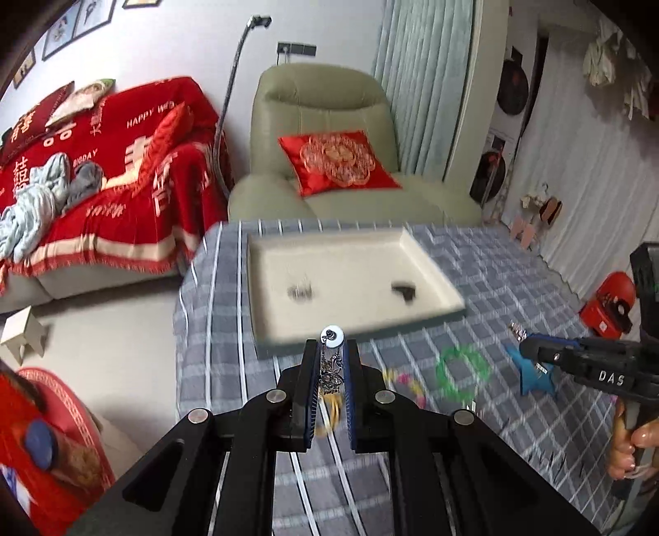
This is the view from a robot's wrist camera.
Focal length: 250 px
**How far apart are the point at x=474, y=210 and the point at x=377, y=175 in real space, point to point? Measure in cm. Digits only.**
42.8

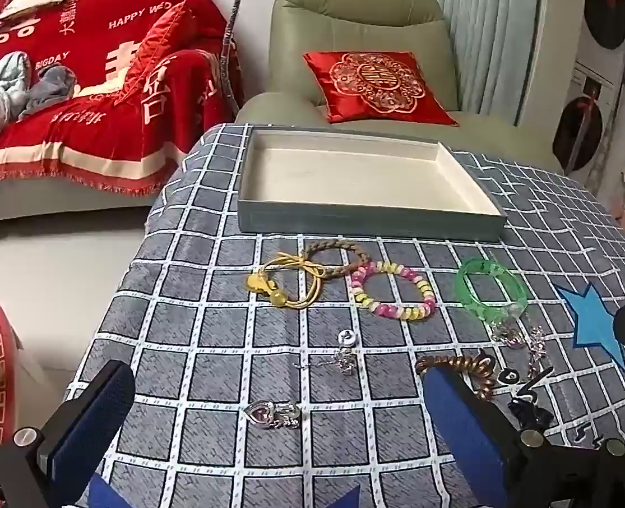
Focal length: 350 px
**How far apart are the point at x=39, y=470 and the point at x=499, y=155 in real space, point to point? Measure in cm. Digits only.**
105.8

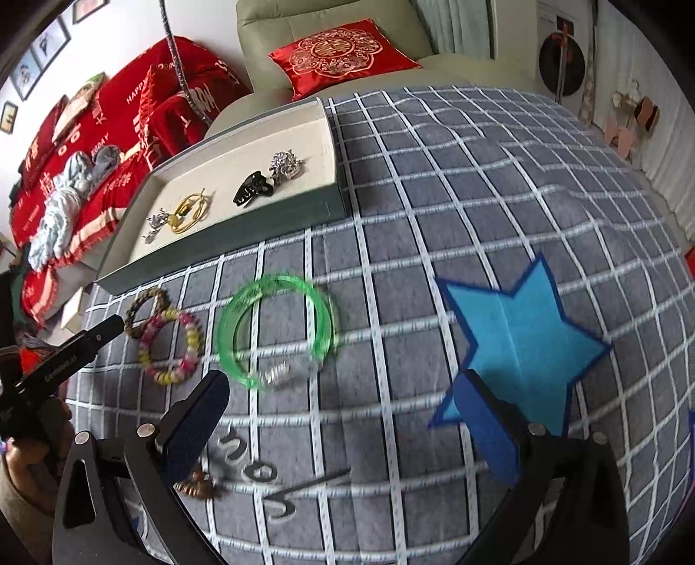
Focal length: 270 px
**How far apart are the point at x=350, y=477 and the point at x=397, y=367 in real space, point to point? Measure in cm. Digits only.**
6.6

